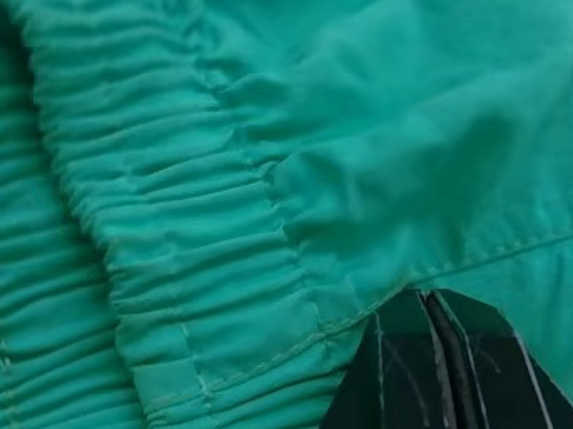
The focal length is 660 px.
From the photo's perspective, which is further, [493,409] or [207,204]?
[207,204]

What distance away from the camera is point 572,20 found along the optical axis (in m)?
0.115

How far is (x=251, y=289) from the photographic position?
8.9 cm

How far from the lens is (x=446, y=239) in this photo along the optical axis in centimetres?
10.0

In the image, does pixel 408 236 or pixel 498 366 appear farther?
pixel 408 236

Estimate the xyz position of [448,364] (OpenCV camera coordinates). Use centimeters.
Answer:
(1.8, 1.7, 7.1)

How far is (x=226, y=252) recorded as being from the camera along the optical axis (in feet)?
0.294

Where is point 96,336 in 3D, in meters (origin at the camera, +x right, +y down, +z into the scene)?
(-0.025, 0.016, 0.088)

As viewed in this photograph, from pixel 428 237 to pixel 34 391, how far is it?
5.9cm

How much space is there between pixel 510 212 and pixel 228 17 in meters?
0.055

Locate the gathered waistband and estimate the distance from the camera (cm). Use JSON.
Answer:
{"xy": [72, 294], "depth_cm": 8.8}

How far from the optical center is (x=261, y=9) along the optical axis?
0.365ft

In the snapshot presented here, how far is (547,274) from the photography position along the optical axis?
98 mm

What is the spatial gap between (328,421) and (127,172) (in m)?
0.044

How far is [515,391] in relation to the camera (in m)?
0.066

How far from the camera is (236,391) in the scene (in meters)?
0.084

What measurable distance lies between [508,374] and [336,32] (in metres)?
0.065
